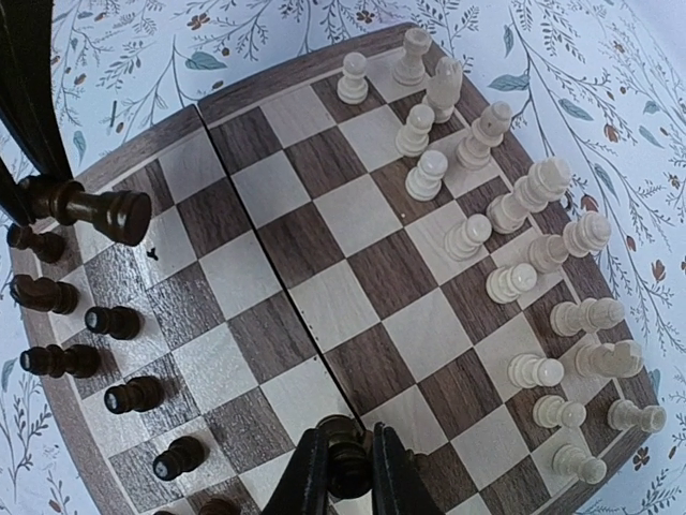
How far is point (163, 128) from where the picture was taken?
I'd say 6.7 inches.

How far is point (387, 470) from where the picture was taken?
I'd say 2.7 inches.

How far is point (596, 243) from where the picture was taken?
I'd say 4.6 inches.

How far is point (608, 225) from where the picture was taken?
I'd say 4.5 inches.

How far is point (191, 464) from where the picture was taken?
I'd say 4.9 inches.

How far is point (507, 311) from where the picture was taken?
I'd say 6.0 inches.

